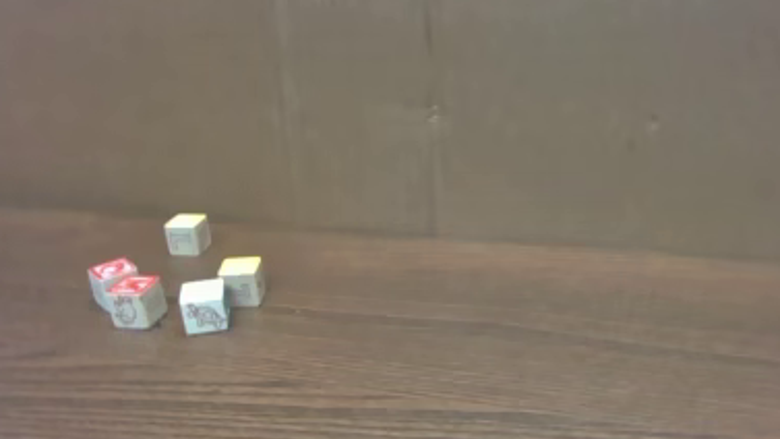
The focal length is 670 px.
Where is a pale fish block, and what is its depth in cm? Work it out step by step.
Position in the image: (137, 297)
Opposite edges: (137, 276), (137, 328)
Apparent size = 328 - 276 = 52 px
True size ≈ 3.9 cm
Depth = focal length · true size / apparent size = 670 · 3.9 / 52 = 50.2 cm
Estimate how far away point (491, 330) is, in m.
0.496
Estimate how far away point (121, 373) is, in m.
0.454
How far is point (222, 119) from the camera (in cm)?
66.5
